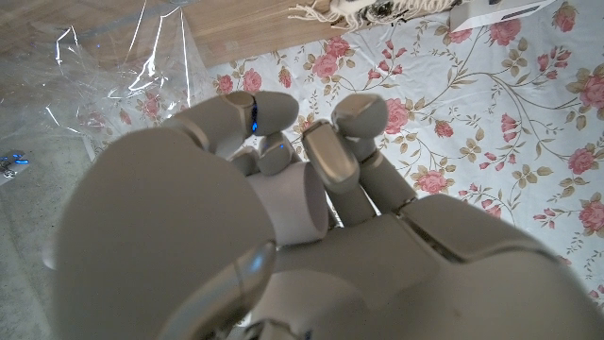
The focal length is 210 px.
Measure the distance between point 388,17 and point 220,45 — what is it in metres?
0.353

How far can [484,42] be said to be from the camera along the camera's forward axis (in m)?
0.444

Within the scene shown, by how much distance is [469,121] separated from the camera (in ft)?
1.558

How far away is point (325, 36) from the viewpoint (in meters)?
0.497

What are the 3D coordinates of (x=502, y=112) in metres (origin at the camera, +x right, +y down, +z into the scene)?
(0.447, -0.124, 0.457)

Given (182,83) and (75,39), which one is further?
(182,83)

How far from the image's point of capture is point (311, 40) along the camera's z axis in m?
0.509

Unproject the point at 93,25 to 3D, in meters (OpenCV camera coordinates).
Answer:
(-0.319, -0.217, 0.330)

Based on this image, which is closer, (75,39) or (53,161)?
(75,39)

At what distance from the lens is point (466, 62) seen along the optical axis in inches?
17.95

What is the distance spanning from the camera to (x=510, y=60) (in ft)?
1.440

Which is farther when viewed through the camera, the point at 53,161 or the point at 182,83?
the point at 53,161

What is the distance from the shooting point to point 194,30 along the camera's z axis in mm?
390

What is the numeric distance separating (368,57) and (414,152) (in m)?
0.239

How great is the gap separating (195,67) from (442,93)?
1.773 feet

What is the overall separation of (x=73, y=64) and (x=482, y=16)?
80.6 centimetres

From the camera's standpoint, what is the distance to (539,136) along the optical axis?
44.8cm
